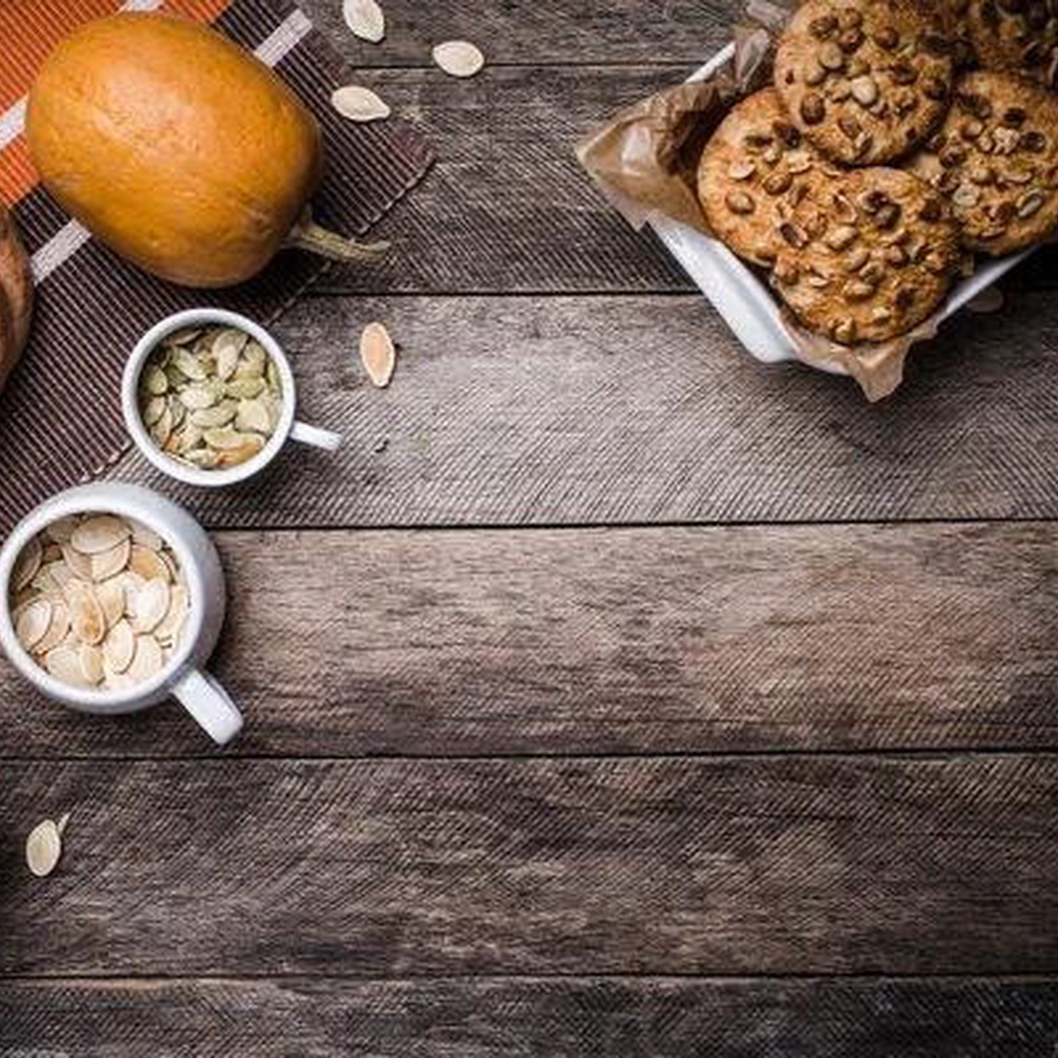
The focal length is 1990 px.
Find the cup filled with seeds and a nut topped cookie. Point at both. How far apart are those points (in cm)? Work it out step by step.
Cup filled with seeds: at (115, 604), depth ≈ 91.0 cm
Nut topped cookie: at (868, 255), depth ≈ 84.1 cm
Difference in the image plane ≈ 35.9 cm
Depth difference = 91.0 − 84.1 = 6.9 cm
Straight-line distance = √(difference in the image plane² + depth difference²) = √(35.9² + 6.9²) = 36.6 cm
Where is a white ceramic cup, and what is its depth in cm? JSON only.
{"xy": [197, 628], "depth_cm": 88.2}
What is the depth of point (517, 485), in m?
0.949
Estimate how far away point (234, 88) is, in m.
0.856
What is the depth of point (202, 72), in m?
0.855
